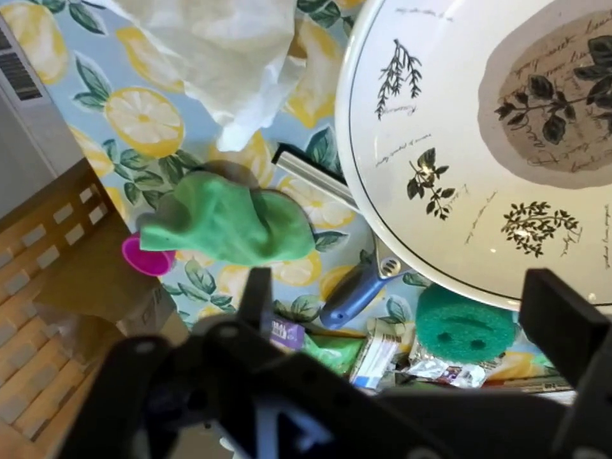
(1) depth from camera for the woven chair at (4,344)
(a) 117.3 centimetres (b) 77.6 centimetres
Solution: b
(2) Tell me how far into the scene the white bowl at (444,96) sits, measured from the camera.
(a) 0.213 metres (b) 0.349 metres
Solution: b
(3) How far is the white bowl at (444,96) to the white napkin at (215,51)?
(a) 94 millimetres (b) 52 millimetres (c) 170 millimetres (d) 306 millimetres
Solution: c
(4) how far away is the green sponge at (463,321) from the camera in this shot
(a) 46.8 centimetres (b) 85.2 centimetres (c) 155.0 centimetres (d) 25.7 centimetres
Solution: a
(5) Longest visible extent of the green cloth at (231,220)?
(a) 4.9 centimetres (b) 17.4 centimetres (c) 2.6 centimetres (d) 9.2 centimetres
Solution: b
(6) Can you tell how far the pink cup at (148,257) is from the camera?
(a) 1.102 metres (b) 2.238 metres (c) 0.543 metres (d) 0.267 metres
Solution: c
